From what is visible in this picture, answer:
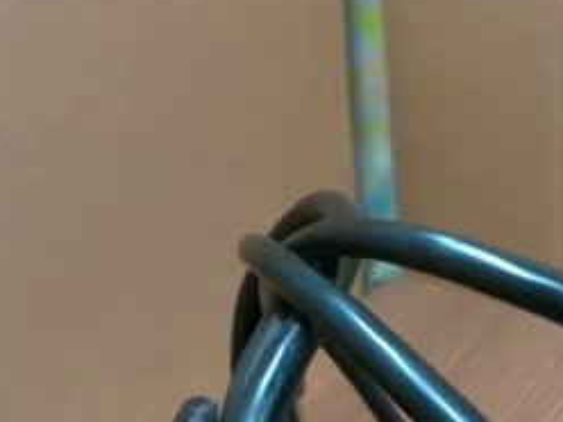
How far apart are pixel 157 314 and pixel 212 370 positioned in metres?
0.109

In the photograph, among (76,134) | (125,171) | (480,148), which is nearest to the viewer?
(76,134)

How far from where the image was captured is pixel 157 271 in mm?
702

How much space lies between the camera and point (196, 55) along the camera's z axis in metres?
0.682

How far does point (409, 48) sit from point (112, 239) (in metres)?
0.425

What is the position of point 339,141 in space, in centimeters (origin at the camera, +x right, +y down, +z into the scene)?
(6.7, -8.2, 86.7)

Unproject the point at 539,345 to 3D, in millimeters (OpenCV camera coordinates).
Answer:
(280, 147, 825)

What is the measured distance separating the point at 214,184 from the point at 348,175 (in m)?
0.219

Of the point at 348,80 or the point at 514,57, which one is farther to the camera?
the point at 348,80

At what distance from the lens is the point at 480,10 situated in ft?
2.581

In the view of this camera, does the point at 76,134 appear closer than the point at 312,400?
Yes

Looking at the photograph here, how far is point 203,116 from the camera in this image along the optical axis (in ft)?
2.310

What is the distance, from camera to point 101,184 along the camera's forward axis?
634mm

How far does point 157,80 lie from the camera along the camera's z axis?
65.6 cm

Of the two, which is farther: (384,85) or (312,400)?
(384,85)

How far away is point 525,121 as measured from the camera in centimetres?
79.9

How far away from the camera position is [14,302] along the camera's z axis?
59.6 centimetres

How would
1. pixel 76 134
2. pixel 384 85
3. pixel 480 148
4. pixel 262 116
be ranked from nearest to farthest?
pixel 76 134, pixel 262 116, pixel 480 148, pixel 384 85

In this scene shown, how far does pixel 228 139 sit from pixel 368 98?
241 mm

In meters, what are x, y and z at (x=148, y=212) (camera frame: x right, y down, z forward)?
(-0.123, 0.001, 0.678)

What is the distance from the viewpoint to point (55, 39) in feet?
1.884

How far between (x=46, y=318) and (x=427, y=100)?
1.639 ft

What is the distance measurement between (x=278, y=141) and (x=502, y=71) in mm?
252
